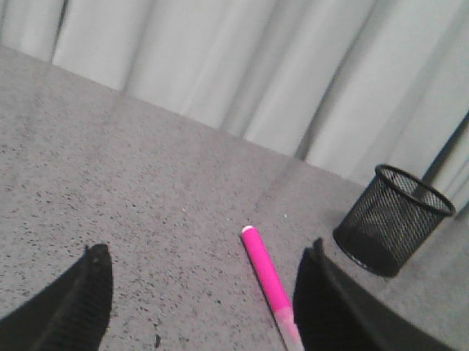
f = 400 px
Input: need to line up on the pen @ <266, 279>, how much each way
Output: 5.2 cm right, 13.9 cm down
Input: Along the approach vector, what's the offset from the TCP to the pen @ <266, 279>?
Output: 18.0 cm
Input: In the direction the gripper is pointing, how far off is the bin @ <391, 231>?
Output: 26.1 cm
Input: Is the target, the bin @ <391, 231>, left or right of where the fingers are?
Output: right
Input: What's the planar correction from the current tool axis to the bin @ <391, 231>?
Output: 19.1 cm right, 14.1 cm down
